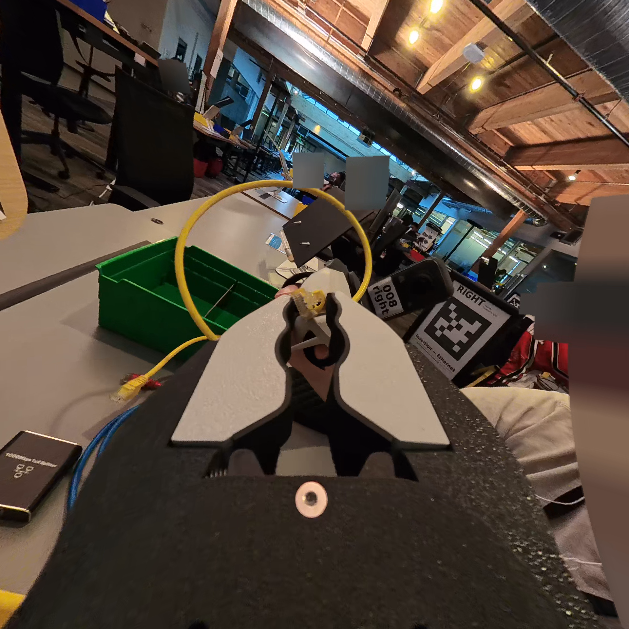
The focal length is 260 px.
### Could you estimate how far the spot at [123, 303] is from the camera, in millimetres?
about 367 millimetres

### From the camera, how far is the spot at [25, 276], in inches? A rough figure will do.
about 16 inches

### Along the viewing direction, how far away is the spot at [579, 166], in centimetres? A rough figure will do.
about 400 centimetres

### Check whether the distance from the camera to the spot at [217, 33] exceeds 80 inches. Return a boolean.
true

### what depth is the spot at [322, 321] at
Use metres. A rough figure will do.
about 0.16 metres

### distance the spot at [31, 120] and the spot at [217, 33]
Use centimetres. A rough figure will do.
about 378 centimetres

